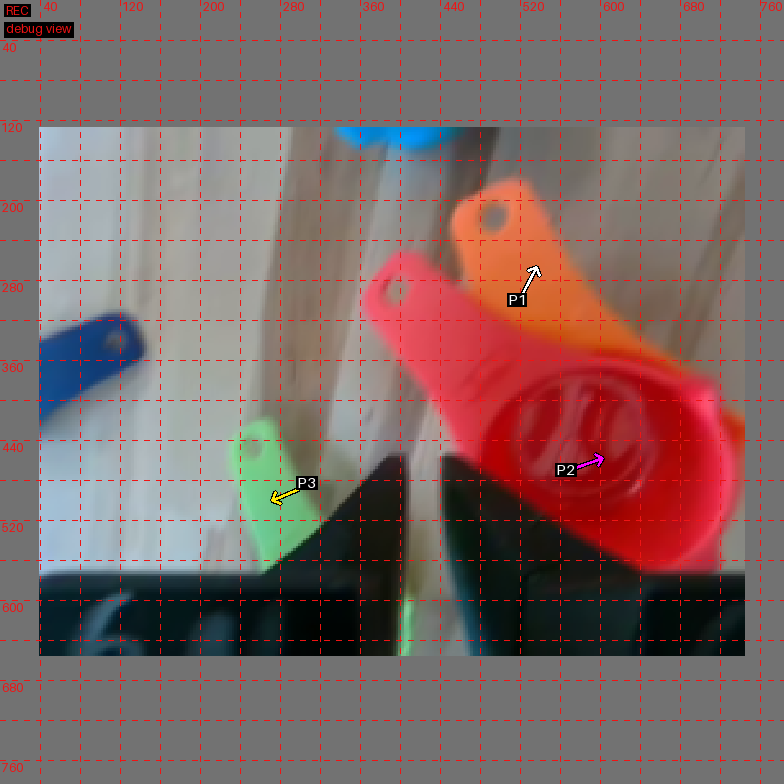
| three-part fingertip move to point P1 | Right: 4 cm, then up: 4 cm, then forward: 6 cm |
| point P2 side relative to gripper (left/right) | Right |
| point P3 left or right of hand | Left |
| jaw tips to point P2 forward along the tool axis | 7 cm |
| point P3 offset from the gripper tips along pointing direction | 9 cm |
